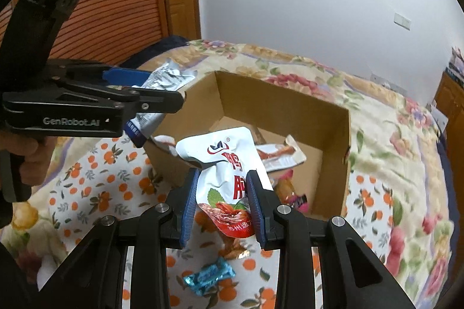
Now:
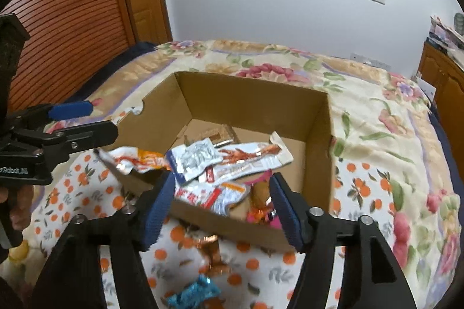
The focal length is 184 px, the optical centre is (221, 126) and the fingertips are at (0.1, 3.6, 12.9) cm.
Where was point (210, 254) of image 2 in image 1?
[230, 239]
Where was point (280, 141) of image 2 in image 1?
[294, 144]
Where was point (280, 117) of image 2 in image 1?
[303, 125]
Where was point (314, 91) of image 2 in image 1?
[337, 106]
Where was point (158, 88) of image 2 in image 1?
[199, 83]
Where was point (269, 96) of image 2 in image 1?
[297, 105]
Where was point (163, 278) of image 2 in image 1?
[182, 257]
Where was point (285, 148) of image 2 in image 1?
[299, 150]
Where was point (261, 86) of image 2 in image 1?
[289, 94]
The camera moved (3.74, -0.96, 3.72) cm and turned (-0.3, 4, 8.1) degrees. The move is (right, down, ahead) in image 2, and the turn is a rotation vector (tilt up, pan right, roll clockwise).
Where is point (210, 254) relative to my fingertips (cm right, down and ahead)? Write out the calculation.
Same point in image 1: (230, 239)
Lens distortion: too large to triangulate
Depth ≈ 21.3 cm
Right of the camera ≈ -1.6 cm
Down from the camera ≈ 18.0 cm
Offset = (right, down, depth) - fingertips = (-1.6, 18.0, 21.3) - (0.1, 3.6, 12.9) = (-1.7, 14.4, 8.4) cm
Is that point where the fingertips would close? no
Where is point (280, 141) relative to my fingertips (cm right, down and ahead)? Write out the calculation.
Same point in image 1: (294, 144)
Lens distortion: small
Without the rotation = (294, 144) rotated by (0.3, -4, -8.1) degrees = (281, 133)
Disparity in y = 133 - 141 = -8 px, too small to triangulate
Depth ≈ 34.3 cm
Right of the camera ≈ 11.3 cm
Down from the camera ≈ 2.8 cm
Offset = (right, down, depth) - fingertips = (11.3, 2.8, 34.3) - (0.1, 3.6, 12.9) = (11.2, -0.8, 21.4) cm
Is that point where the fingertips would close? no
